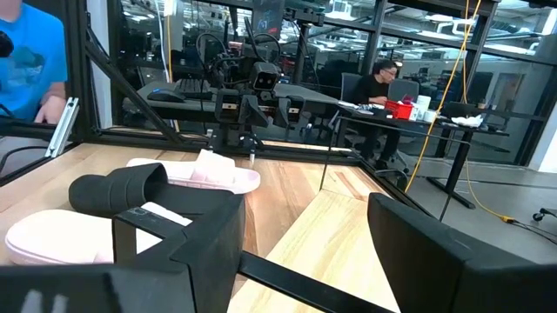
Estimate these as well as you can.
Is the pink slide @ (211,173) located on the left relative to the gripper in this image?
=> Yes
Sideways, where's the black slide @ (107,195) compared to the fingertips? Roughly is fine.
=> Left: 261mm
would 760mm of forward travel leave the gripper short of the pink slide @ (211,173)
=> No
I want to know how far the black slide @ (107,195) is from the camera. Roughly is fine.
=> 396mm
